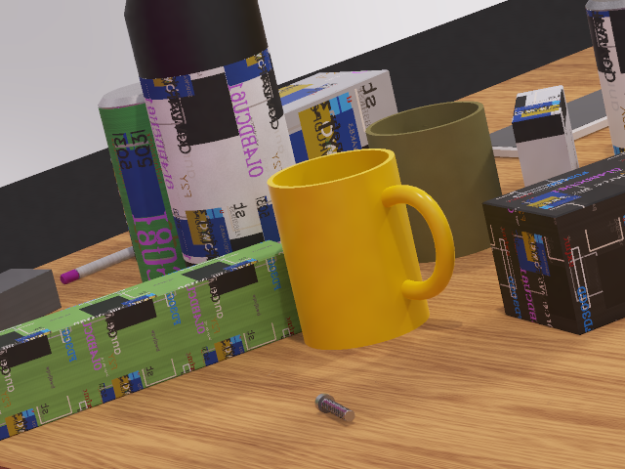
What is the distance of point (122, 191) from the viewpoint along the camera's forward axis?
1355mm

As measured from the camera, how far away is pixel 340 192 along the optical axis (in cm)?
119.1

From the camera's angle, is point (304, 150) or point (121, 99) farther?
point (304, 150)

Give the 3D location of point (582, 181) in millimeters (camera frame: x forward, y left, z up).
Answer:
(1187, -141, 28)

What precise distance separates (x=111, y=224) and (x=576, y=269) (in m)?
4.580

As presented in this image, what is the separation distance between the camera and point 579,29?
6823 mm

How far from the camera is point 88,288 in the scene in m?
1.469

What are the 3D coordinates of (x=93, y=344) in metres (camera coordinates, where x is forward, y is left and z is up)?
(1.209, 0.117, -0.059)

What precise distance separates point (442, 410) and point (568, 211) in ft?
0.419

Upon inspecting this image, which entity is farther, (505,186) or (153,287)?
(505,186)

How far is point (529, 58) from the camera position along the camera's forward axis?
21.536ft

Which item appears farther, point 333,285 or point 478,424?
point 333,285

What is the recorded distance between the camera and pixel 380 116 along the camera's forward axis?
1572 millimetres

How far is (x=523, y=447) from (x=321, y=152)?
0.552 meters

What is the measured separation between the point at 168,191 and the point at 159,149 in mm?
25

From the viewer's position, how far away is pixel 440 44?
280.13 inches

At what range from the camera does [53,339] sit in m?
1.199
